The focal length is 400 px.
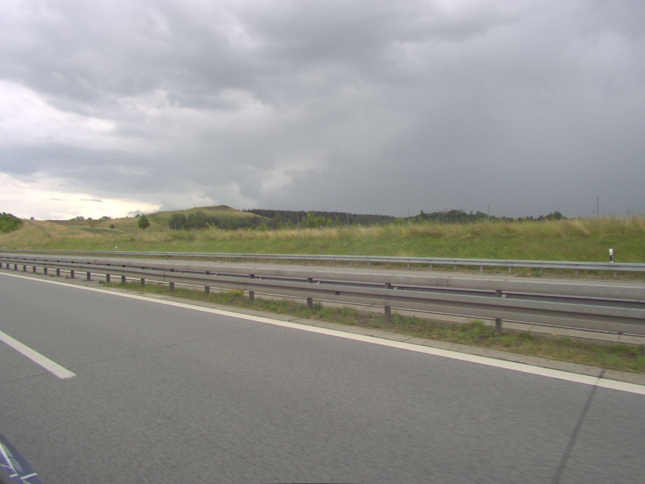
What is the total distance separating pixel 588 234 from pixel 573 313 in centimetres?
1747

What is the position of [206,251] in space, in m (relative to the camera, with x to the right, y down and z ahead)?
(-11.20, 0.87, 38.66)

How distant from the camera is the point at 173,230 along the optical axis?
46444 mm

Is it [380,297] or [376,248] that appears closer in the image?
[380,297]

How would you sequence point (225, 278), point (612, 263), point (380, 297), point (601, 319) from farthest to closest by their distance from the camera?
point (612, 263) → point (225, 278) → point (380, 297) → point (601, 319)

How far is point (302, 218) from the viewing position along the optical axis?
1726 inches

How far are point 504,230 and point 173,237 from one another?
35.6m

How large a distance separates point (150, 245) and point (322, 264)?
28.9 metres

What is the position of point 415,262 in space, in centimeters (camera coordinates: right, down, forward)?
(509, 109, 2227)

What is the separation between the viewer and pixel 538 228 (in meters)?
21.8

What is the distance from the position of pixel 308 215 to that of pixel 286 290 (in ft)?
112

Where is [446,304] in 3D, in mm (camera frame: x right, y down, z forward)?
(2024, 991, 6598)

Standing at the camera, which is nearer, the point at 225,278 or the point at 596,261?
the point at 225,278

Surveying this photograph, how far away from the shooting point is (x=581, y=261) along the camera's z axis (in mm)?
17217

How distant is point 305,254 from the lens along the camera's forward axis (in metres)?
29.8

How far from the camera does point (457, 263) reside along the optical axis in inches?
815

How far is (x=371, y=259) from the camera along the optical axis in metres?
24.0

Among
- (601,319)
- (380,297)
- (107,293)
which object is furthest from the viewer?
(107,293)

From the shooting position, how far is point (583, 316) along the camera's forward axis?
215 inches

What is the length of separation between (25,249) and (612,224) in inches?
3662

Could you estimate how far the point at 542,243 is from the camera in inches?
821

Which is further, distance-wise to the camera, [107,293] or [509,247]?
[509,247]

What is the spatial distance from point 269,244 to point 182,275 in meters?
22.3
